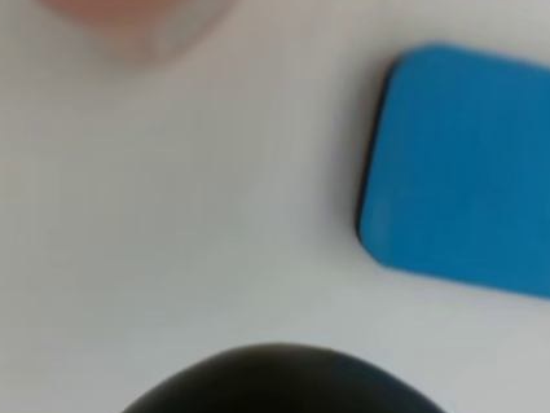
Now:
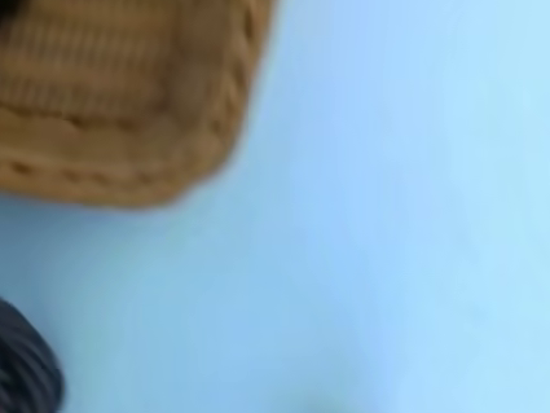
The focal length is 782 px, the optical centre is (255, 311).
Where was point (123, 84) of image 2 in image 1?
out of view
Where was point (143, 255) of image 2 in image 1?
out of view
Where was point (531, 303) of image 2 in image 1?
out of view
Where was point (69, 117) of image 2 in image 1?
out of view
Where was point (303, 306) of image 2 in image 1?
out of view
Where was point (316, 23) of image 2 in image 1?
out of view
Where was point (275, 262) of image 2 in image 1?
out of view
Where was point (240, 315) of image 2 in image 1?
out of view
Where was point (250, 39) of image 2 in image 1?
out of view
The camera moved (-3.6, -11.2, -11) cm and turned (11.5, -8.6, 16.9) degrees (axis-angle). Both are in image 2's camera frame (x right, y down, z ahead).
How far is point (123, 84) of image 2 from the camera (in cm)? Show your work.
Match in image 1: out of view, so can't triangulate
Depth ≈ 29.3 cm
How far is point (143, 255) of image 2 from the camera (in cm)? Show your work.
Match in image 1: out of view, so can't triangulate
Depth ≈ 29.7 cm
